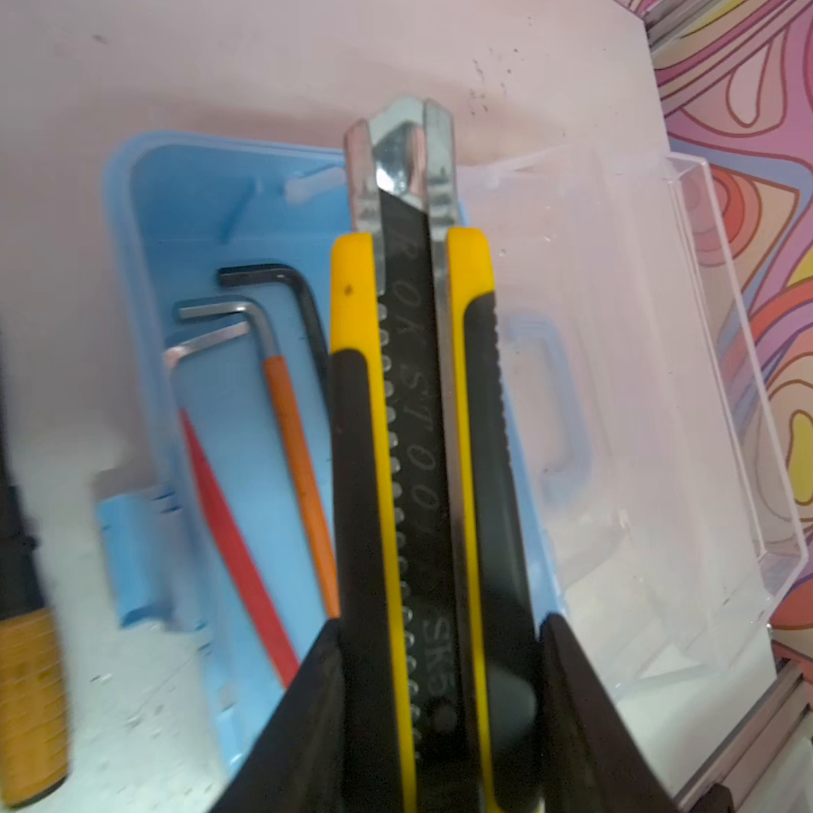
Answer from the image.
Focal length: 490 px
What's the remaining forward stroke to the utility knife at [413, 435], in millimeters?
Around 10 mm to go.

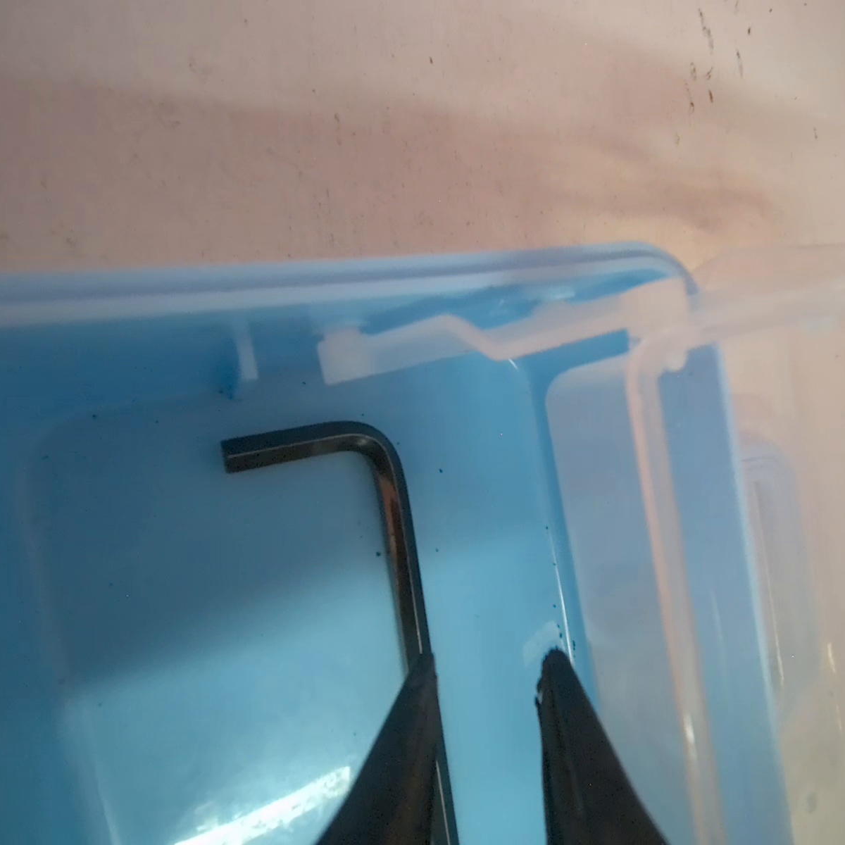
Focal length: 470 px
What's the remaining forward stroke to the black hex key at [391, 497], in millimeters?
Around 56 mm to go.

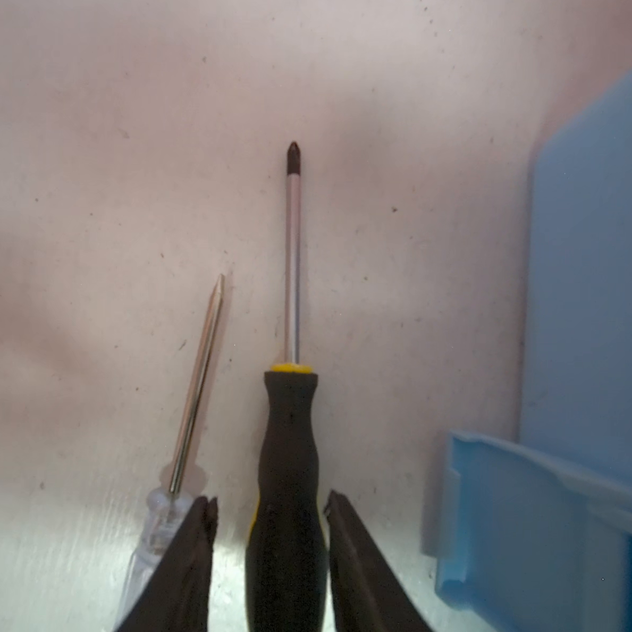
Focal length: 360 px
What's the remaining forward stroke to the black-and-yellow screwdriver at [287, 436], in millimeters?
Around 20 mm to go.

